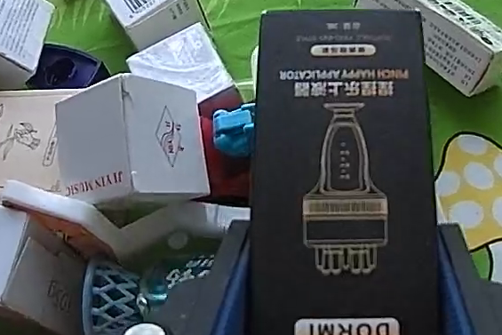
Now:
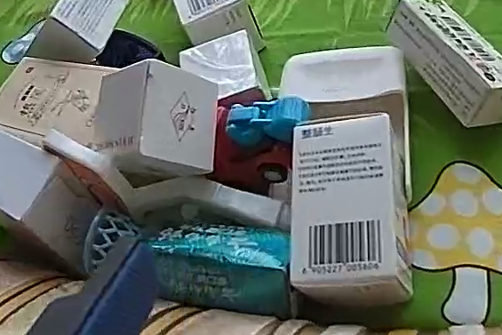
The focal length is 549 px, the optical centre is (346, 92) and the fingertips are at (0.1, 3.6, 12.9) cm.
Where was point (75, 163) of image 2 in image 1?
[48, 215]
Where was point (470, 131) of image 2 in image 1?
[469, 99]
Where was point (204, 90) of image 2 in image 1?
[183, 100]
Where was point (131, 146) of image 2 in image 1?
[119, 183]
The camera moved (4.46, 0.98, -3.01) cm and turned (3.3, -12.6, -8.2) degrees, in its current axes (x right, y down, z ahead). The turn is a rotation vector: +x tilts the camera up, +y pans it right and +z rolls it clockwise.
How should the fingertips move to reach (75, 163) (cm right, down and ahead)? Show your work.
Match in image 1: (48, 215)
Lens distortion: large, but it has little effect on this depth
Corrected for the turn = (48, 215) rotated by (-3.3, 12.6, 8.2) degrees = (172, 204)
Parallax in x = 172 − 75 = 97 px
Pixels from centre = 172 − 346 = -174 px
Depth = (focal length × move right − pixels from centre × move ahead) / parallax = (549 × 4.46 − (-174) × (-3.01)) / 97 = (2448.54 − 523.74) / 97 = 1924.8 / 97 = 19.8 cm
Right of the camera ≈ -10.8 cm
Down from the camera ≈ 2.8 cm
Offset = (right, down, depth) − fingertips = (-10.8, 2.8, 19.8) − (0.1, 3.6, 12.9) = (-10.9, -0.8, 6.9) cm
Is that point where the fingertips would close? no
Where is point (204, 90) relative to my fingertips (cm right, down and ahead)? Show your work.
Match in image 1: (183, 100)
Lens distortion: small
Corrected for the turn = (183, 100) rotated by (-3.3, 12.6, 8.2) degrees = (306, 117)
Parallax in x = 306 − 204 = 102 px
Pixels from centre = 306 − 346 = -40 px
Depth = (focal length × move right − pixels from centre × move ahead) / parallax = (549 × 4.46 − (-40) × (-3.01)) / 102 = (2448.54 − 120.4) / 102 = 2328.14 / 102 = 22.8 cm
Right of the camera ≈ -6.1 cm
Down from the camera ≈ -0.1 cm
Offset = (right, down, depth) − fingertips = (-6.1, -0.1, 22.8) − (0.1, 3.6, 12.9) = (-6.2, -3.7, 9.9) cm
Is that point where the fingertips would close? no
